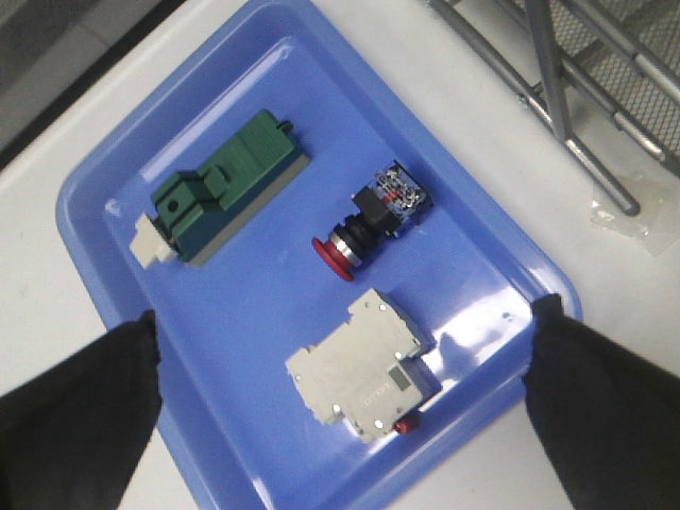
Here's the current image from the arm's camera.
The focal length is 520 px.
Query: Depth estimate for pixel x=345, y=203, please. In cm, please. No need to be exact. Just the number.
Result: 36
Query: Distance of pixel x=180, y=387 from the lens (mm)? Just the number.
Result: 363
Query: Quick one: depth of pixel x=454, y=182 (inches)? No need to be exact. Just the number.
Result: 12
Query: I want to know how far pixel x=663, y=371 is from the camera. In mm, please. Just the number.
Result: 78
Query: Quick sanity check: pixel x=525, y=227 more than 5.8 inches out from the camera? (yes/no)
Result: yes
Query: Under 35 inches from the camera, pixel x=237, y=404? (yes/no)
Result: yes
